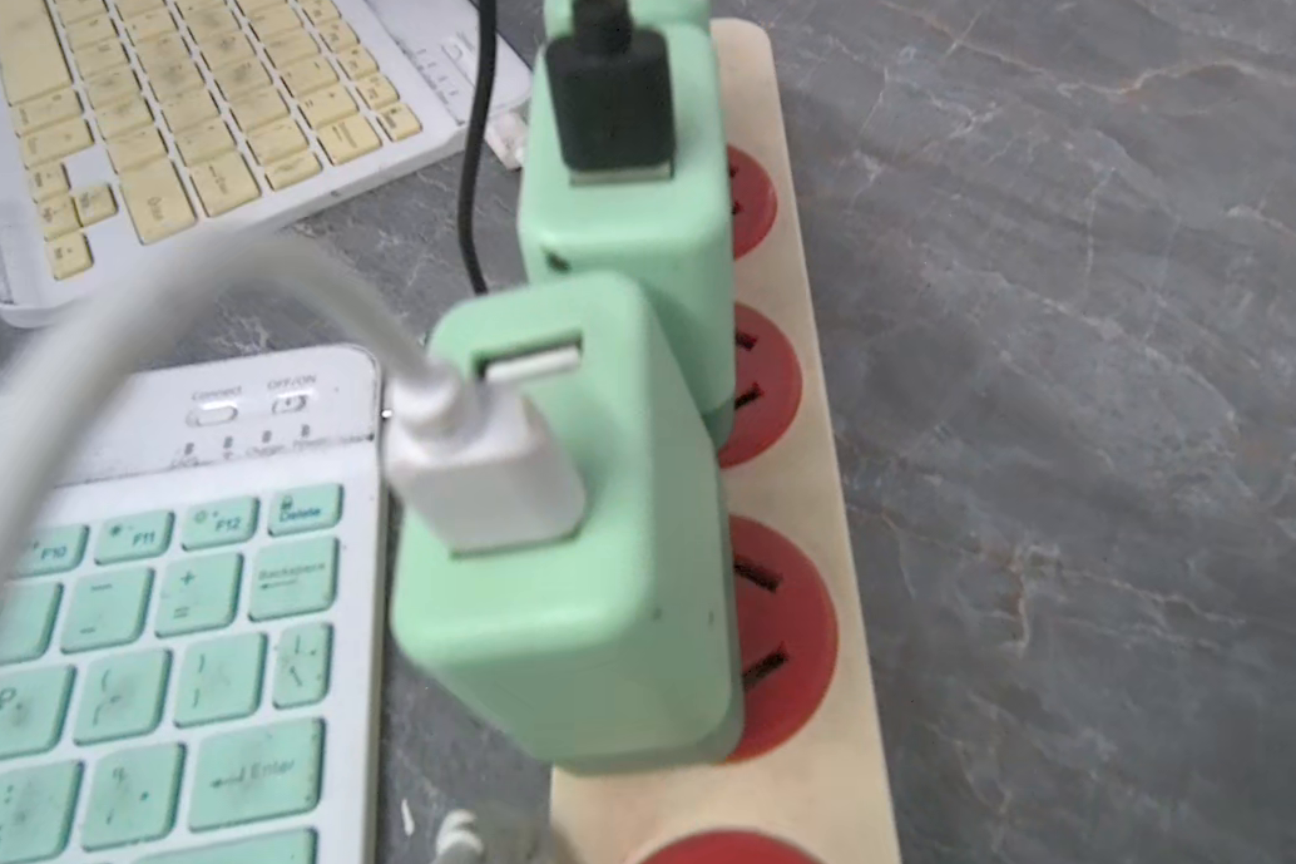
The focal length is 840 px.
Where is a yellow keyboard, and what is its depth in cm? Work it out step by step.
Pixel: (182, 52)
Edge pixels: (0, 95), (335, 0)
Size in the image = sqrt((335 - 0)^2 + (95 - 0)^2) = 348 px
Real size ≈ 10.3 cm
Depth = focal length * real size / size in the image = 840 * 10.3 / 348 = 24.9 cm
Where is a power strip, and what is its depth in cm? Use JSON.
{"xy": [809, 794], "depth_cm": 10.7}
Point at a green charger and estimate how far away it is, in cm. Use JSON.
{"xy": [574, 637], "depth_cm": 7.2}
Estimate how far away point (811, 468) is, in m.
0.134
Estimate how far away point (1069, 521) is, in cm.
16.4
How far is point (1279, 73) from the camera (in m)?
0.238
